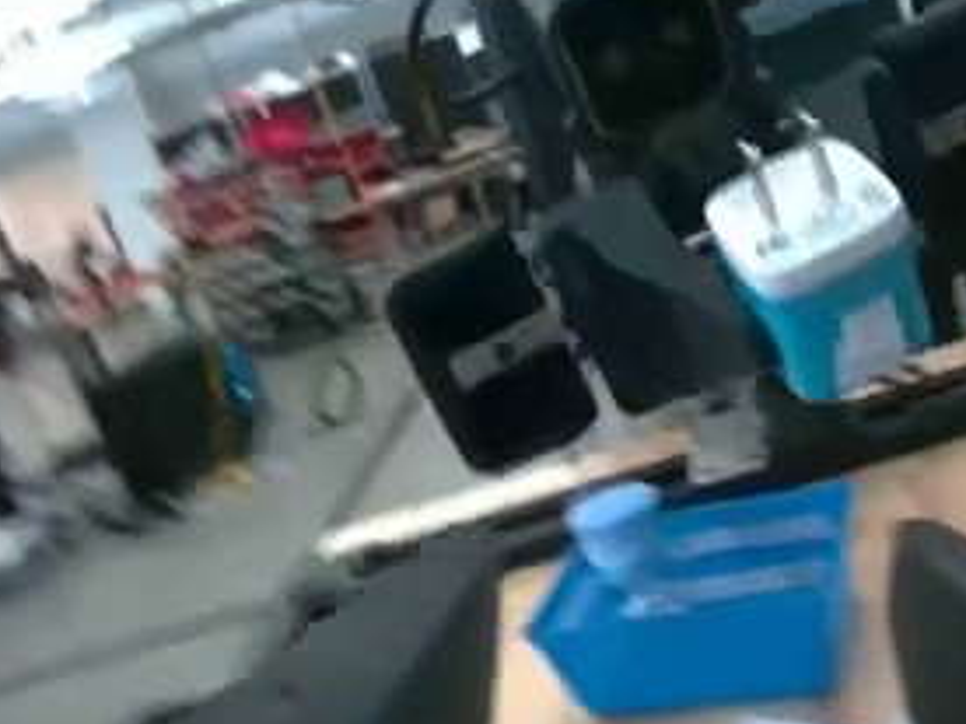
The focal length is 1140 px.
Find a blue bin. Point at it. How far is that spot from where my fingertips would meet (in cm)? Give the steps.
Where the fingertips would meet: at (703, 565), depth ≈ 11.0 cm
Blue bin: at (722, 634), depth ≈ 52.0 cm
Forward = object depth - fingertip depth = 52.0 - 11.0 = 41.0 cm
Right of the fingertips ≈ 4.7 cm
Down from the fingertips ≈ 10.4 cm
Straight-line distance = sqrt(forward^2 + right^2 + down^2) = sqrt(41.0^2 + 4.7^2 + 10.4^2) = 42.6 cm
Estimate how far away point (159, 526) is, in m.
4.250
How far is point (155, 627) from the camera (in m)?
3.299
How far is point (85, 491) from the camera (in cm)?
458.0
